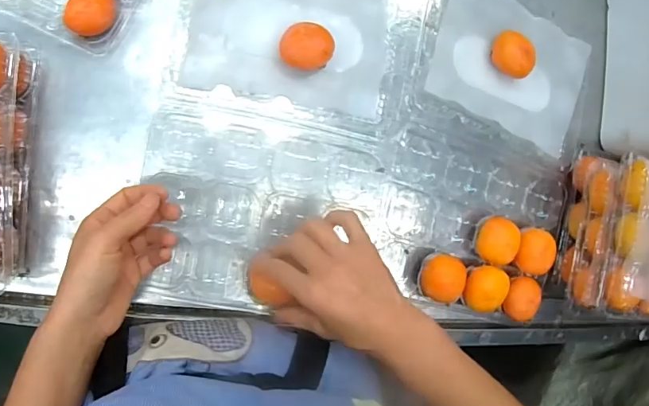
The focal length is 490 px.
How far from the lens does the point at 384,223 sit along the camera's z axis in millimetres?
496

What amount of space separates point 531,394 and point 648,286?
33.9 cm

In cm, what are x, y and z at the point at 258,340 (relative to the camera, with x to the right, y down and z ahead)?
(-5.3, 11.3, 38.8)

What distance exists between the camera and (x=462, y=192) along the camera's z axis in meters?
0.516

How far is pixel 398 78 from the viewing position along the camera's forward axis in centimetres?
48.2

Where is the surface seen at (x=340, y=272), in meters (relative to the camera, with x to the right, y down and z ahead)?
(0.013, 0.054, 0.384)

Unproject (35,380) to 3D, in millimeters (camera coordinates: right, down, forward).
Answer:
(-197, 119, 278)

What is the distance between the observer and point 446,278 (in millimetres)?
483

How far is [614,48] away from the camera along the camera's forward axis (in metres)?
0.532

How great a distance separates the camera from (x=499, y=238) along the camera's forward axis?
19.42 inches

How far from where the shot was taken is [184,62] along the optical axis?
0.428 metres

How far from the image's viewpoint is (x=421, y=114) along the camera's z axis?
492 mm

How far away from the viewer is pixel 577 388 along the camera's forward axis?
2.155 feet
